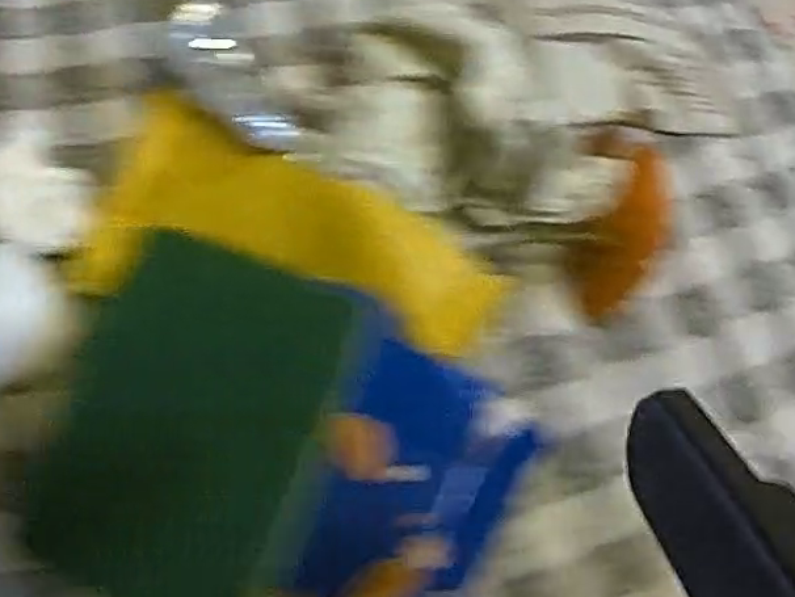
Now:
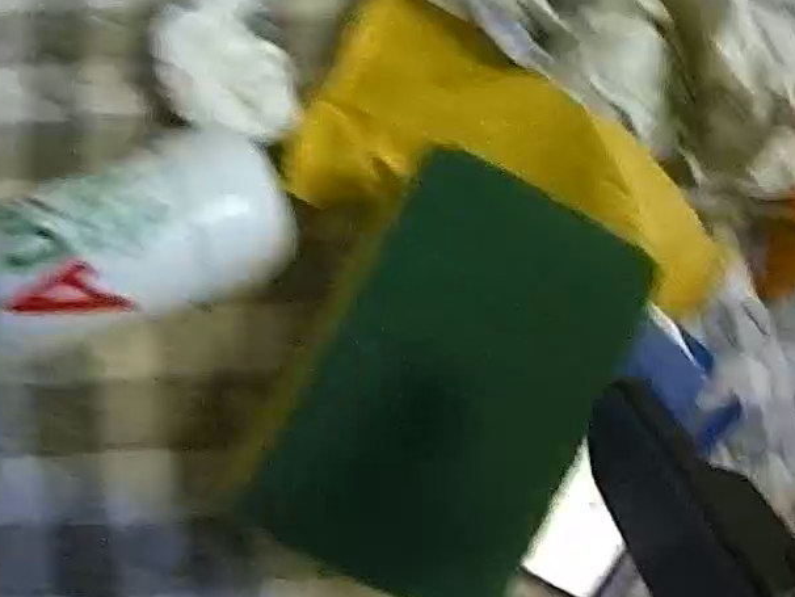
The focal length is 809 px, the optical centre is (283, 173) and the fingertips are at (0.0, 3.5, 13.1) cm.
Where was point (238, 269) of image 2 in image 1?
[34, 356]
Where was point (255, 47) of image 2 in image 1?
[42, 174]
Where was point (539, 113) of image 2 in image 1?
[279, 189]
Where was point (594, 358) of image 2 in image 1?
[303, 405]
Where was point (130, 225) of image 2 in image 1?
out of view
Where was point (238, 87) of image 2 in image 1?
[30, 208]
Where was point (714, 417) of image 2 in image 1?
[509, 446]
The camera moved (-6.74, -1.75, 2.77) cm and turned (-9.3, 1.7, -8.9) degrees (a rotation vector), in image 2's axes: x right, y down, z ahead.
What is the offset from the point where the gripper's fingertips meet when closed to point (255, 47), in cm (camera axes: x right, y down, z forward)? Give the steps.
In image 1: (42, 174)
Lens distortion: small
Corrected for the turn = (42, 174) rotated by (9.3, -1.7, 8.9) degrees = (25, 1)
Parallax in x = 25 − 255 = -230 px
Pixels from centre = 25 − 283 = -258 px
Depth = (focal length × move right − pixels from centre × move ahead) / parallax = (809 × (-6.74) − (-258) × 2.77) / (-230) = (-5452.66 − (-714.66)) / (-230) = -4738 / (-230) = 20.6 cm
Right of the camera = (x − centre x) × depth / focal length = (255 − 283) × 20.6 / 809 = -0.7 cm
Down from the camera = (y − centre y) × depth / focal length = (47 − 173) × 20.6 / 809 = -3.2 cm
Offset = (right, down, depth) − fingertips = (-0.7, -3.2, 20.6) − (0.0, 3.5, 13.1) = (-0.7, -6.7, 7.5) cm
Between the fingers? no
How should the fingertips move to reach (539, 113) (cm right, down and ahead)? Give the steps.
In image 1: (279, 189)
Lens distortion: small
Corrected for the turn = (279, 189) rotated by (9.3, -1.7, 8.9) degrees = (263, 55)
Parallax in x = 263 − 539 = -276 px
Pixels from centre = 263 − 283 = -20 px
Depth = (focal length × move right − pixels from centre × move ahead) / parallax = (809 × (-6.74) − (-20) × 2.77) / (-276) = (-5452.66 − (-55.4)) / (-276) = -5397.26 / (-276) = 19.6 cm
Right of the camera ≈ 6.4 cm
Down from the camera ≈ -1.5 cm
Offset = (right, down, depth) − fingertips = (6.4, -1.5, 19.6) − (0.0, 3.5, 13.1) = (6.4, -5.0, 6.5) cm
Between the fingers? no
